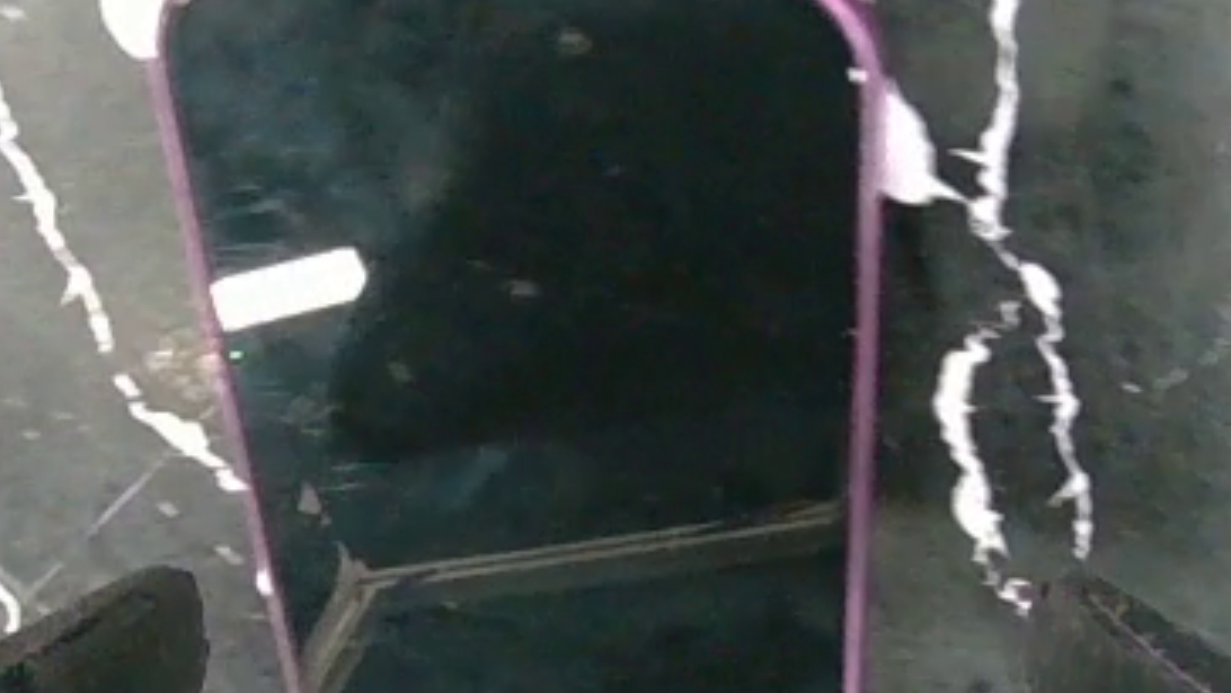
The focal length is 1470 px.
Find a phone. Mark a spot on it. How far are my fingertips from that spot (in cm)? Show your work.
Where the fingertips would meet: pixel (608, 608), depth: about 14.9 cm
Phone: pixel (519, 140), depth: about 14.1 cm
Ahead = object depth - fingertip depth = 14.1 - 14.9 = -0.8 cm
Right of the fingertips: about -0.8 cm
Down from the fingertips: about -4.6 cm
Total distance = sqrt(ahead^2 + right^2 + down^2) = sqrt((-0.8)^2 + (-0.8)^2 + (-4.6)^2) = 4.7 cm
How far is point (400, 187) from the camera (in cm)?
14.6
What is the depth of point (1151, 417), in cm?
15.3
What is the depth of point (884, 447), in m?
0.161
